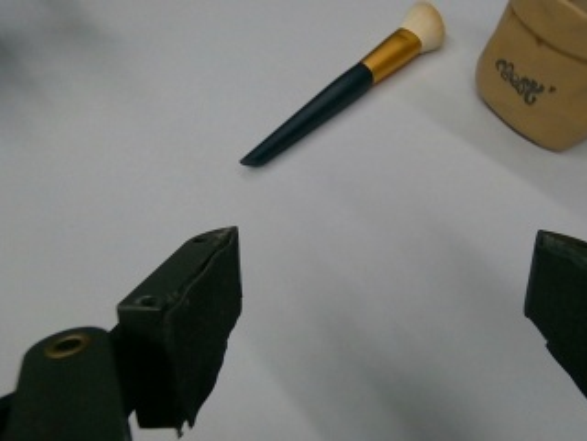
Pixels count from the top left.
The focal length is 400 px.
Prompt: would the gold ferrule at (397, 50) be more than 5 cm across
Response: no

Prompt: Camera distance of the brush handle at (345, 89), in centimeters?
Response: 24.5

